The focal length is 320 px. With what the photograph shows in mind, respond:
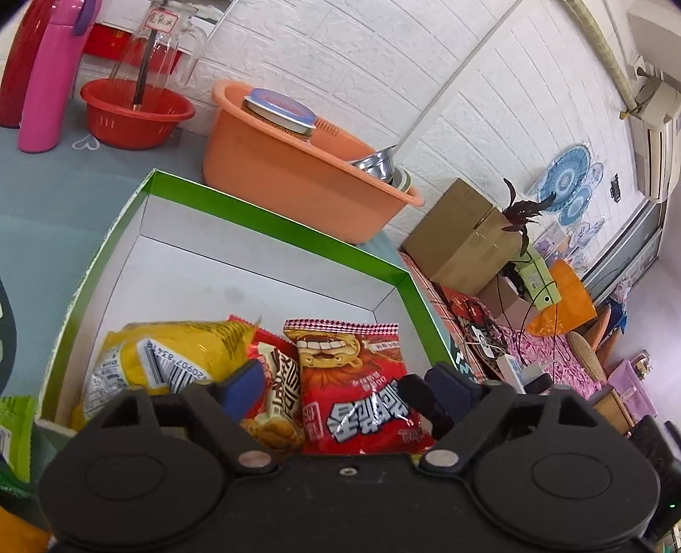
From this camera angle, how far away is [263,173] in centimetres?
31.8

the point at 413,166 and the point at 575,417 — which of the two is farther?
the point at 413,166

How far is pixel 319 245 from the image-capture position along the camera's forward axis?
0.286 metres

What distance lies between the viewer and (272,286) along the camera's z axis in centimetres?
29.4

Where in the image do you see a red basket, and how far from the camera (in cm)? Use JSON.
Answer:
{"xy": [132, 113], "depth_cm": 25.1}

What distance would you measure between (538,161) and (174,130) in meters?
0.934

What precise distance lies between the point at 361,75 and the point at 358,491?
60.0 centimetres

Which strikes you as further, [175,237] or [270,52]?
[270,52]

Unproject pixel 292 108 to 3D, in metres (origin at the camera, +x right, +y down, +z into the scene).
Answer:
(-0.076, -0.242, 0.364)

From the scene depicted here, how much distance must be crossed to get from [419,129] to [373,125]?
0.106 metres

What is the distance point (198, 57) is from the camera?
0.991 feet

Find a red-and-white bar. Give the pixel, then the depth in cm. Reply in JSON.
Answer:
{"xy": [283, 383], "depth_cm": 16.9}

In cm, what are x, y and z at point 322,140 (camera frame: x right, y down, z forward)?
(-4.9, -27.4, 52.6)

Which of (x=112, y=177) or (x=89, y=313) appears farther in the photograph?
(x=112, y=177)

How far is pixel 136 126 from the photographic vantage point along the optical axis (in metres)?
0.277

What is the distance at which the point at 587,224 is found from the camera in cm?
115.4

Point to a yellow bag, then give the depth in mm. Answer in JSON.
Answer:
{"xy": [170, 353], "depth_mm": 116}

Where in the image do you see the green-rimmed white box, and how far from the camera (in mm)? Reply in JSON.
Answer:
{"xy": [273, 223], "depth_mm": 259}

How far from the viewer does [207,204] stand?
230 millimetres

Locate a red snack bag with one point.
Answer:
[358,391]

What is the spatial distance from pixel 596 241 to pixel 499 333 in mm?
1145

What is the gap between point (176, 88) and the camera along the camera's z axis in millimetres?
371

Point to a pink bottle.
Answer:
(51, 81)
